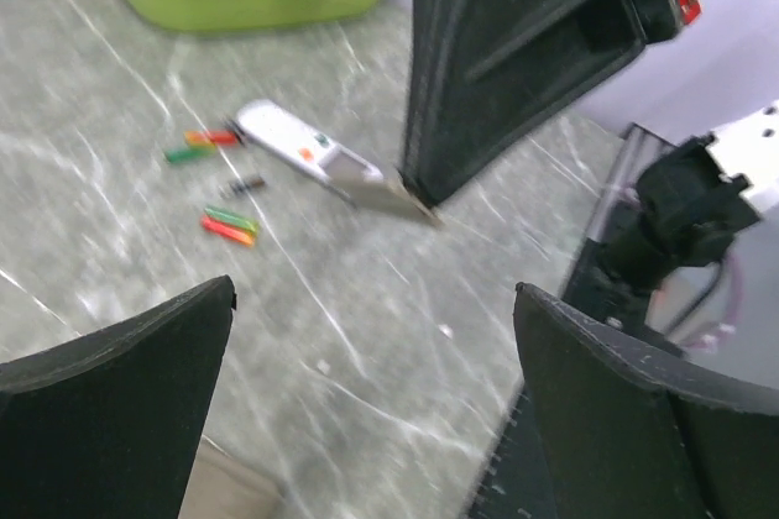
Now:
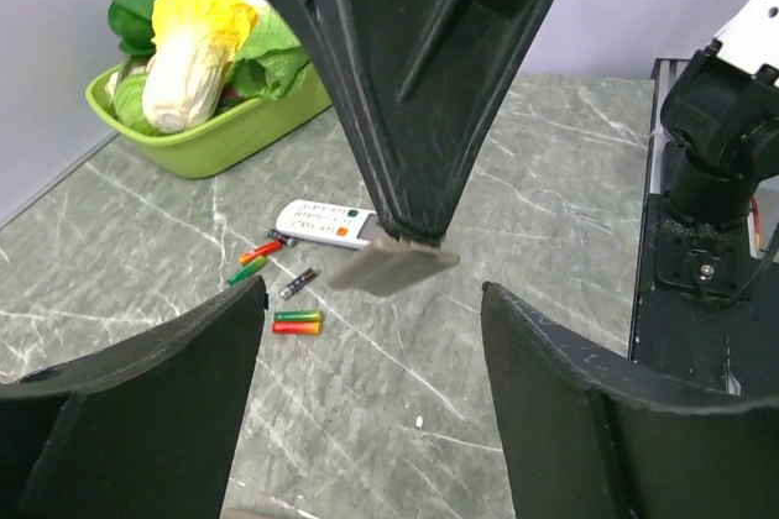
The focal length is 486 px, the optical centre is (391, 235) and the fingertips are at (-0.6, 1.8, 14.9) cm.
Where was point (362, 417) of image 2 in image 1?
[267, 342]
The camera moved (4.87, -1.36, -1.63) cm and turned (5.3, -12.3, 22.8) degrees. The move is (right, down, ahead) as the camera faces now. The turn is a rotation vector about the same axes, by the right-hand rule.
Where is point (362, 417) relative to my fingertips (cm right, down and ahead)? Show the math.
Same point in image 1: (267, 342)
Lens distortion: small
Without the rotation = (267, 342) rotated by (-5.3, 12.3, -22.8) degrees = (429, 406)
Disparity in x = 429 - 362 = 67 px
Pixels from centre = 429 - 391 = 38 px
Depth = (focal length * move right - pixels from centre * move ahead) / disparity = (486 * 4.87 - 38 * (-1.63)) / 67 = (2366.82 - (-61.94)) / 67 = 2428.76 / 67 = 36.3 cm
Right of the camera = (x - centre x) * depth / focal length = (362 - 391) * 36.3 / 486 = -2.2 cm
Down from the camera = (y - centre y) * depth / focal length = (417 - 235) * 36.3 / 486 = 13.6 cm
Offset = (right, down, depth) - fingertips = (-2.2, 13.6, 36.3) - (-0.6, 1.8, 14.9) = (-1.6, 11.8, 21.4) cm
Between the fingers? no
